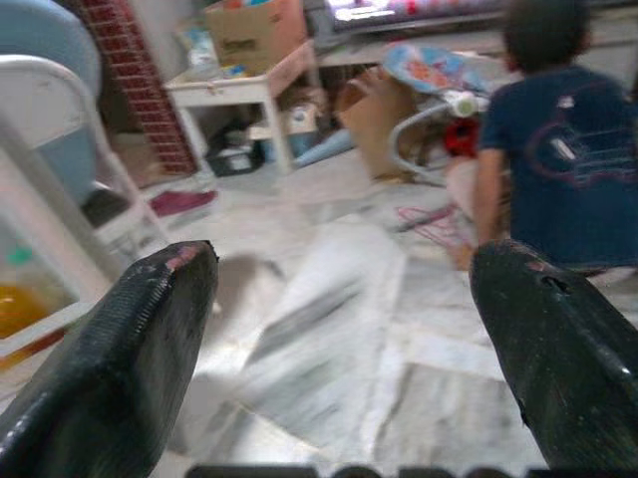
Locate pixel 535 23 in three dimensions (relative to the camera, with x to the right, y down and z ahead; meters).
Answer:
(0.461, -0.459, 0.871)

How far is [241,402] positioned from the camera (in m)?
0.93

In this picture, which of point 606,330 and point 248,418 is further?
point 248,418

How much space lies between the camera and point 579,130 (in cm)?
85.9

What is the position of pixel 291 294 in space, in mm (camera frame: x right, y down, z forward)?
(-83, 161, 1155)

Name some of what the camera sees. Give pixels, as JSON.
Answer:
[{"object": "cardboard box", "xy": [253, 30]}]

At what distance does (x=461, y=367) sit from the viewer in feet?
2.92

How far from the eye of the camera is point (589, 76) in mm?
873

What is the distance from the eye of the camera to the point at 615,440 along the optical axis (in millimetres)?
61

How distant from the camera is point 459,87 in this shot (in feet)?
4.59

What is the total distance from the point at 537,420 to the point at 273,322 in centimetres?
104.3

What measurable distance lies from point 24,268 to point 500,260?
0.75 meters

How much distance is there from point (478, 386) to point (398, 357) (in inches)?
7.03

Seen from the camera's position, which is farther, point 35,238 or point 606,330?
point 35,238

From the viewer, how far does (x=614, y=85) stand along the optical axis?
86.8 centimetres

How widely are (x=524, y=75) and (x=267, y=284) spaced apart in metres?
0.85

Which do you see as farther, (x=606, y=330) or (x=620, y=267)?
(x=620, y=267)

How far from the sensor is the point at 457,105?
1172 mm
